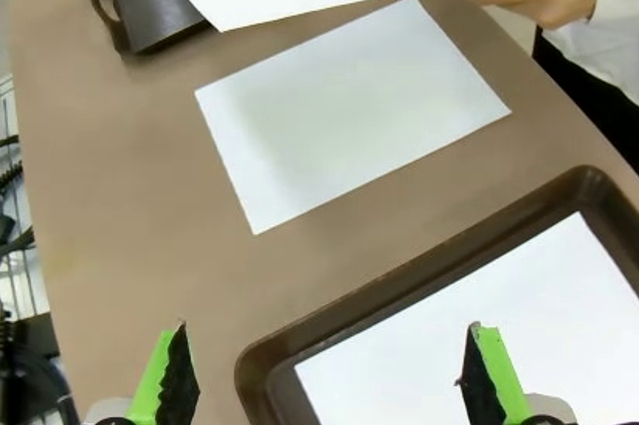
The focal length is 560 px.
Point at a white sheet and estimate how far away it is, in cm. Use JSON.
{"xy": [341, 109], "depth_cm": 60.1}
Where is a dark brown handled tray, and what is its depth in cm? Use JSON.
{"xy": [279, 411], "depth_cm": 44.7}
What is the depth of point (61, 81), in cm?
70.2
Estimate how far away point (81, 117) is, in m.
0.66
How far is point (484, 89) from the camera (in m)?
0.59
